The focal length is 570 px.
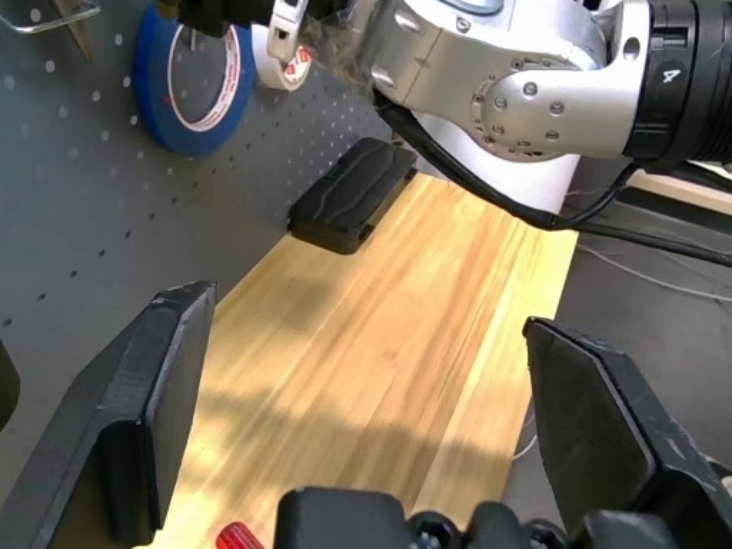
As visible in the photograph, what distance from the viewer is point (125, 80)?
32.7 centimetres

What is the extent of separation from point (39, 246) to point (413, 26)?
22.8 centimetres

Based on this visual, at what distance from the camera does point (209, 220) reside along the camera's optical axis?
44.3cm

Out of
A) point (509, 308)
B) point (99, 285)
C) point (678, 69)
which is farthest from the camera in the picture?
point (509, 308)

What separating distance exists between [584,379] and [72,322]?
1.067 feet

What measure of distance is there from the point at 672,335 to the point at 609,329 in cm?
14.5

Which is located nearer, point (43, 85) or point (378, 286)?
point (43, 85)

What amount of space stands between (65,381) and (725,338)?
1477 mm

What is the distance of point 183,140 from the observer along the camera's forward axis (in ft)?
1.218

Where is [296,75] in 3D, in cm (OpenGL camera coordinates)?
(-5.7, 16.2, -46.4)

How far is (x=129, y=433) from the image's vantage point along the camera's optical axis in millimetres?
80

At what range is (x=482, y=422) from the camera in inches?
17.18

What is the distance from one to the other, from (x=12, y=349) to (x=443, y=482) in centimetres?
28.8

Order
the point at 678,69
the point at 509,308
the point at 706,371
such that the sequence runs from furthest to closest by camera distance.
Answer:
1. the point at 706,371
2. the point at 509,308
3. the point at 678,69

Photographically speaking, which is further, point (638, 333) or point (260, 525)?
point (638, 333)

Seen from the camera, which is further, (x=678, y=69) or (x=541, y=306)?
(x=541, y=306)

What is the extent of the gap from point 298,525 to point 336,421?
15.27 inches

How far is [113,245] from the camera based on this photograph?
35.3cm

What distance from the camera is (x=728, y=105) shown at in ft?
0.760

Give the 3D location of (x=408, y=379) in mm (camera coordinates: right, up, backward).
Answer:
(34, -87, -469)

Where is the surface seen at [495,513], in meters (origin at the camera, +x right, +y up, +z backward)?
(0.015, -0.028, -0.065)

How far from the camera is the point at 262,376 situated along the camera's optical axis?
18.61 inches

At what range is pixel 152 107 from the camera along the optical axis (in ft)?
1.103
